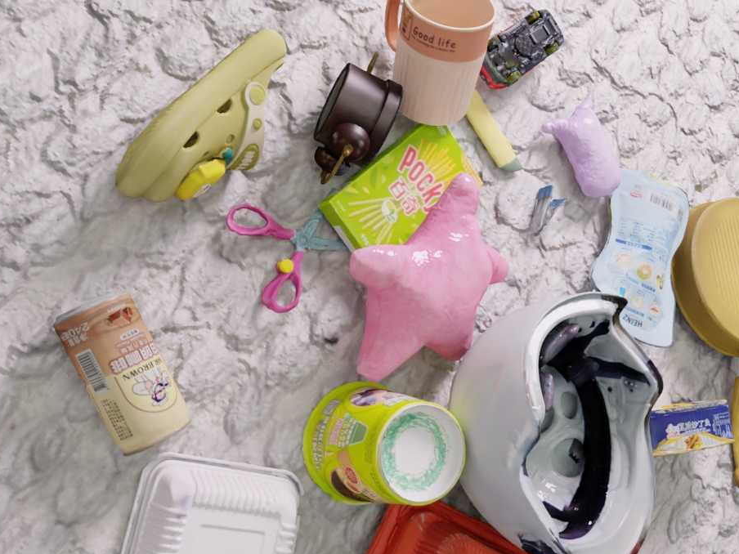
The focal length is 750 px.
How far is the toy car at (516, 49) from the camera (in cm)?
79.2
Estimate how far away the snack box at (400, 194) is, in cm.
71.5
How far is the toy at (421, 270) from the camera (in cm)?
68.1
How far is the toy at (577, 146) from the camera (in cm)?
82.9
